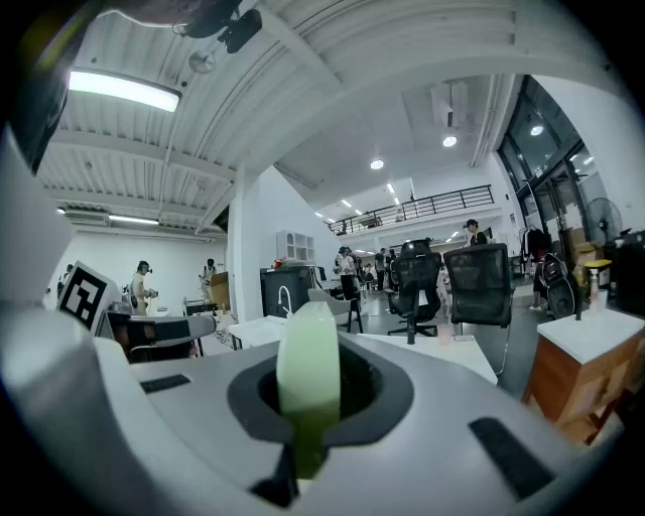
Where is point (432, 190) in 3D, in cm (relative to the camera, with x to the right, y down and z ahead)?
(441.4, -277.4, 521.8)

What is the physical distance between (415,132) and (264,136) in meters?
5.54

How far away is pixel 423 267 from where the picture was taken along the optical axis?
1400 millimetres

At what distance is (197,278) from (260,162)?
161.87 inches

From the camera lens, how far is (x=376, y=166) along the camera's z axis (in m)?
5.30

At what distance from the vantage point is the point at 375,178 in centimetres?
615.4

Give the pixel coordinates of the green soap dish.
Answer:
[307, 364]

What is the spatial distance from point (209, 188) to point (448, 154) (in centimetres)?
789.7

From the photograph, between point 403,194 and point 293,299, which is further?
point 403,194

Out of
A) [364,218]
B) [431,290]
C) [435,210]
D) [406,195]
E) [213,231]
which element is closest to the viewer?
[431,290]

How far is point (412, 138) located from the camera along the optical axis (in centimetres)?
431.0

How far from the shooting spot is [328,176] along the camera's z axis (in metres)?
6.76

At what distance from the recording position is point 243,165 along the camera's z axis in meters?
1.77

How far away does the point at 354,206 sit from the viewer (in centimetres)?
747.6

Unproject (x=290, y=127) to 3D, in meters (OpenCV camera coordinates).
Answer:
(-0.356, -1.342, 1.260)

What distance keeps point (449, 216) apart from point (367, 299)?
4.41 metres

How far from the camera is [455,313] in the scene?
987 millimetres

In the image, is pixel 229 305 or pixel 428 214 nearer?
pixel 229 305
